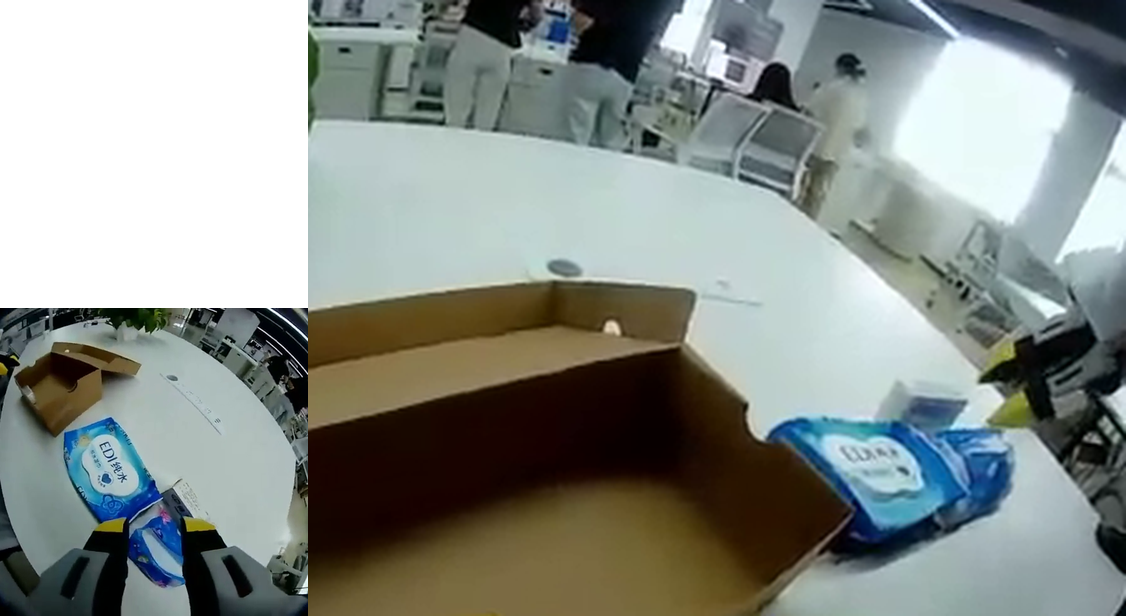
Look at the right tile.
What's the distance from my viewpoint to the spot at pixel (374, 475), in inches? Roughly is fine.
8
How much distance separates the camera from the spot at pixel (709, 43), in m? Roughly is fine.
3.31
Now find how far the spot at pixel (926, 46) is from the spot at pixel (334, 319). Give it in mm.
5519
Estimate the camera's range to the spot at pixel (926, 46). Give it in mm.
4503
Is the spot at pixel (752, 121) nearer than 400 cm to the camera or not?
yes
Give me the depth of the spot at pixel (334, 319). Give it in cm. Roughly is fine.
29
